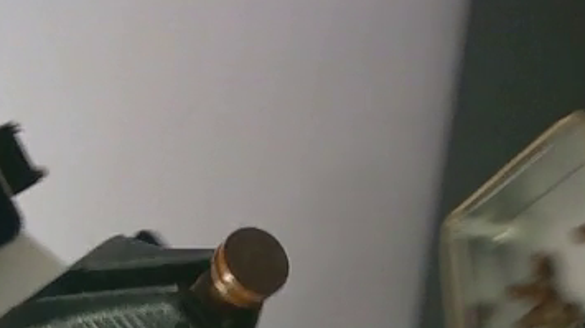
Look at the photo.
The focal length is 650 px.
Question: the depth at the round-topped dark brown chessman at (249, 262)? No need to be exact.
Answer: Approximately 13 cm.

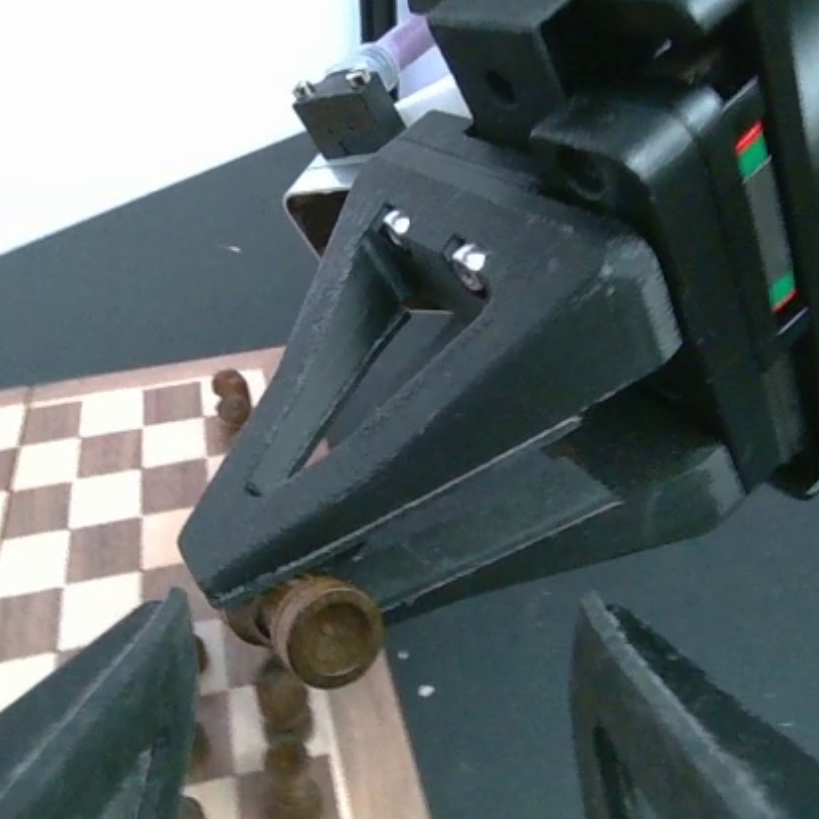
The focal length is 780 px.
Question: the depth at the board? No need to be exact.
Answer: Approximately 34 cm.

